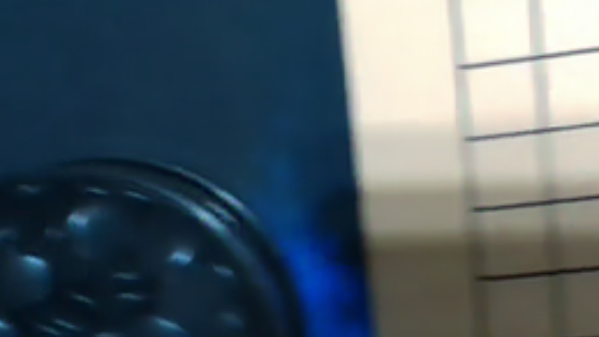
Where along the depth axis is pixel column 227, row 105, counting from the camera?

About 336 mm from the camera.

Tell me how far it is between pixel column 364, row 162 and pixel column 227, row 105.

My estimate is 47 mm.

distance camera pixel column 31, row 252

About 303 mm from the camera.

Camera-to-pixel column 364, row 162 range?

That's 333 mm.

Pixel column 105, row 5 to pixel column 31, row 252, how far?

Straight line: 85 mm.

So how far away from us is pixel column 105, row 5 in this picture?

The camera is 336 mm from pixel column 105, row 5.

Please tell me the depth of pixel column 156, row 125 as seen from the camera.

Maybe 339 mm.

